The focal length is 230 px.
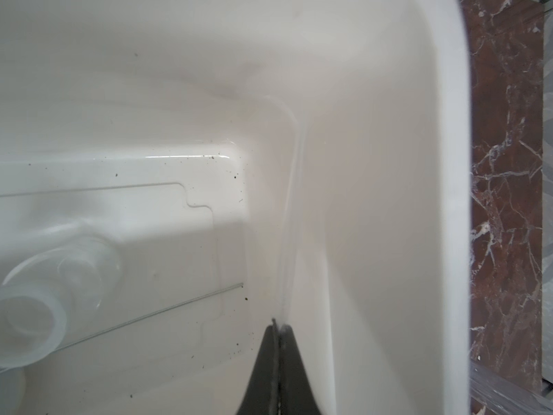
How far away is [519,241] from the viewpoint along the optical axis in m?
0.398

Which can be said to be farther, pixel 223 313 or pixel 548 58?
pixel 548 58

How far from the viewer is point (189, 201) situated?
0.197m

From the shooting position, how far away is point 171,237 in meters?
0.194

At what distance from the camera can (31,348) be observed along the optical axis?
104 millimetres

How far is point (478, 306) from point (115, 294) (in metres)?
0.489

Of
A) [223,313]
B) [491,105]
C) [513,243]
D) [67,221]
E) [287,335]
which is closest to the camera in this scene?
[287,335]

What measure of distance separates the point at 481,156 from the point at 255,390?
1.443ft

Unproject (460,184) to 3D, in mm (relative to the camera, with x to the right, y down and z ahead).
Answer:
(50, -6, 62)

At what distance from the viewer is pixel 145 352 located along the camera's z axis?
0.628 ft

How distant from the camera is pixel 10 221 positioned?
158mm

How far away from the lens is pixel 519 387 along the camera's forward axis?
42.5cm

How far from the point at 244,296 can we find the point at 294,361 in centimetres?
15.4

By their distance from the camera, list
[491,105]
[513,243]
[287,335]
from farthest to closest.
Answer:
1. [513,243]
2. [491,105]
3. [287,335]

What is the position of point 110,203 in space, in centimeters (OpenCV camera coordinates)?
(-12.5, -0.2, 17.7)

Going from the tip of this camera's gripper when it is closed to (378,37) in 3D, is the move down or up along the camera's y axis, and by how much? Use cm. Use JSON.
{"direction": "up", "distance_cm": 9.0}

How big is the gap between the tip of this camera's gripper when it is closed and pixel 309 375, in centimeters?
6.0

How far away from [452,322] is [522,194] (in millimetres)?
498

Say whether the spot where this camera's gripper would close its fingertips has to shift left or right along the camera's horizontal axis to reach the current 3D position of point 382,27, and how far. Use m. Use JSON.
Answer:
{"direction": "right", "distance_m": 0.025}

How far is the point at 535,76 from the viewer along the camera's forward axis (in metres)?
0.386

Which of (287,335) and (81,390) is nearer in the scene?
(287,335)

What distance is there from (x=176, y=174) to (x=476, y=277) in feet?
1.460

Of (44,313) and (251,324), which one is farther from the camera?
(251,324)

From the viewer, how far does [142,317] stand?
0.189 metres

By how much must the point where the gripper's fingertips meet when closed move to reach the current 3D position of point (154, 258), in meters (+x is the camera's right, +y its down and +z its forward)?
(-0.099, -0.012, 0.096)

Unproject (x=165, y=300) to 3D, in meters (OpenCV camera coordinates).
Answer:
(-0.092, 0.072, 0.195)

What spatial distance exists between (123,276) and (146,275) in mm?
16
